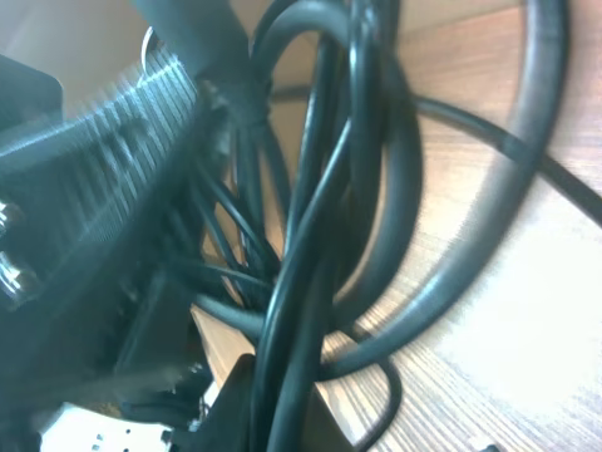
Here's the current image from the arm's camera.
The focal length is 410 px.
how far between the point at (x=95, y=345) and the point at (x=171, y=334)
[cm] 2.4 cm
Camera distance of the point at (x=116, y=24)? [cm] 77.9 cm
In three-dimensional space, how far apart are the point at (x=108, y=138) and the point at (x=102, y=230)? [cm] 2.3 cm
